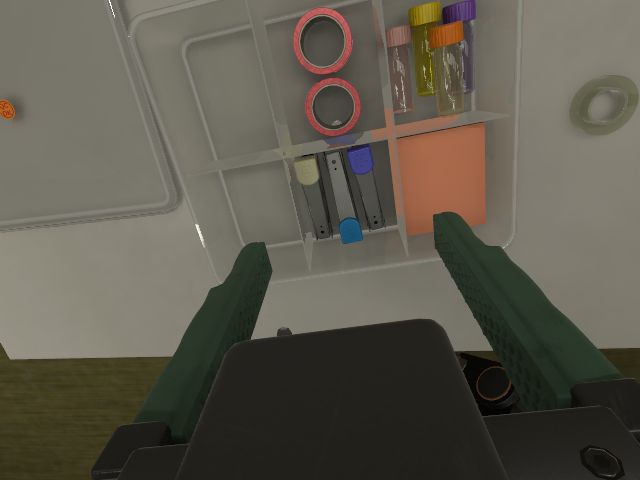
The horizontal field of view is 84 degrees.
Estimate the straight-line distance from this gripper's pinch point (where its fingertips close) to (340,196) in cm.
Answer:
14.3

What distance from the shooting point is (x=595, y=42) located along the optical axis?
0.895 ft

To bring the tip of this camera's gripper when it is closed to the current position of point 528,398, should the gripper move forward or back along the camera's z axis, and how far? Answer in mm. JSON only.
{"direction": "back", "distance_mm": 84}

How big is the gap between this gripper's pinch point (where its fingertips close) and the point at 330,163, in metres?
0.147

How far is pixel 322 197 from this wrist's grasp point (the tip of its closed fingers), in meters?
0.145

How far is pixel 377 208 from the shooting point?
31.2cm

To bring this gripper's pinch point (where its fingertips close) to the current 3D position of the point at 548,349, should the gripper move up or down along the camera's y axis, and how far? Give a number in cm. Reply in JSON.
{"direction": "down", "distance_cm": 2.2}

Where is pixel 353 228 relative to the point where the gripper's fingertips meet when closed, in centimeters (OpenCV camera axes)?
(1.5, -1.2, 14.1)

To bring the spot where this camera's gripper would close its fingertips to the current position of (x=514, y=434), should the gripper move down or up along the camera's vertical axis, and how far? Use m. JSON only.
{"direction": "down", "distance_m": 0.027}

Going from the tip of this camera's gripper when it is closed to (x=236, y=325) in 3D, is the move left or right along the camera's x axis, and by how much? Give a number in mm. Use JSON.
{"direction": "left", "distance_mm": 41}

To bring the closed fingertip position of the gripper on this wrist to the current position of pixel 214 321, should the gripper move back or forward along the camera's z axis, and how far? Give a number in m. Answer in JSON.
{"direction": "back", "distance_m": 0.054}

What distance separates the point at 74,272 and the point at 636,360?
1.758m

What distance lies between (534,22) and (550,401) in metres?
0.301

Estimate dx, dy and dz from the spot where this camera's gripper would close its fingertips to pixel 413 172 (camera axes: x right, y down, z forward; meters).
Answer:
(0.063, -0.057, 0.123)

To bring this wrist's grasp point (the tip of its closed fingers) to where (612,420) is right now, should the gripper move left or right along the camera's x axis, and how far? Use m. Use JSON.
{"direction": "right", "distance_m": 0.030}

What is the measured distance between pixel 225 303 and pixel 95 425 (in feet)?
6.504

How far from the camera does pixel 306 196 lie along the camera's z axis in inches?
12.05

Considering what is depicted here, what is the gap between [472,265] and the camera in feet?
0.382

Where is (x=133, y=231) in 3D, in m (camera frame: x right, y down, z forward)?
(-0.189, -0.009, 0.361)

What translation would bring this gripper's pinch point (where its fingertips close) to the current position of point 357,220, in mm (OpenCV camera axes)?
(19, -19, 140)
